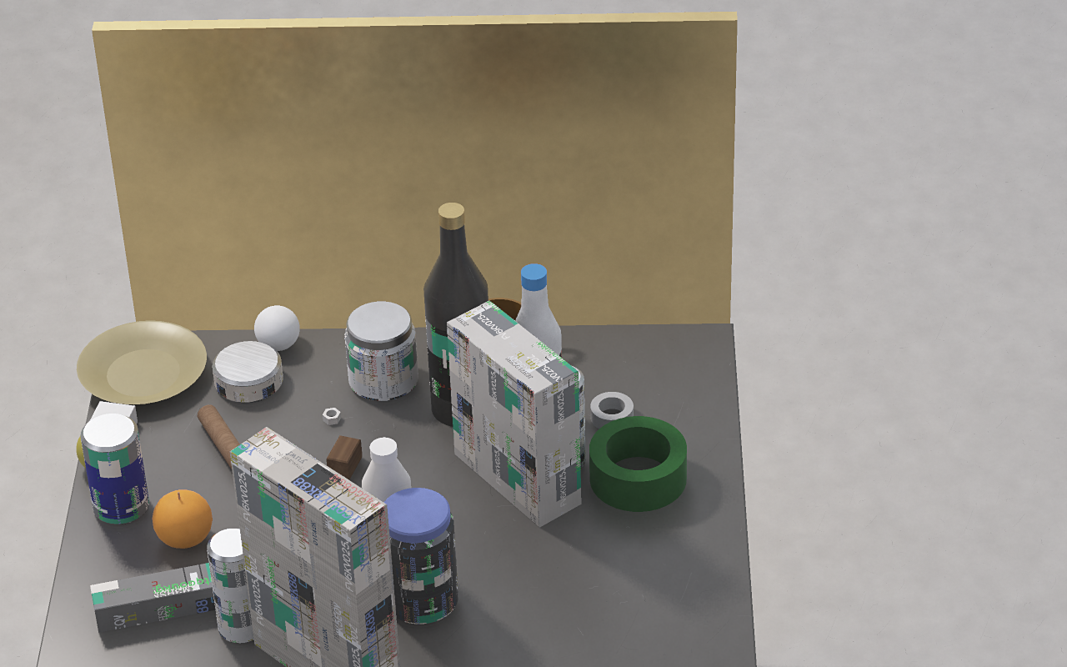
The Euclidean distance from point (x=600, y=406) to the block seen at (x=345, y=456) measures thirty-two centimetres.
The estimated depth of the can seen at (x=247, y=372) from the camera is three hundred forty-three centimetres.
Judging by eye, the block seen at (x=345, y=456) is three hundred thirty-one centimetres from the camera.
Relative to the camera, the ball seen at (x=277, y=328) sits at a depth of three hundred forty-seven centimetres.
In this image, the depth of point (x=600, y=406) is roughly three hundred forty centimetres.
Measured from the camera, point (x=164, y=142) is three hundred sixty-six centimetres away.
The camera's distance to point (x=353, y=438) comes out to three hundred thirty-eight centimetres.
Relative to the camera, point (x=135, y=403) sits at a depth of three hundred forty-one centimetres.
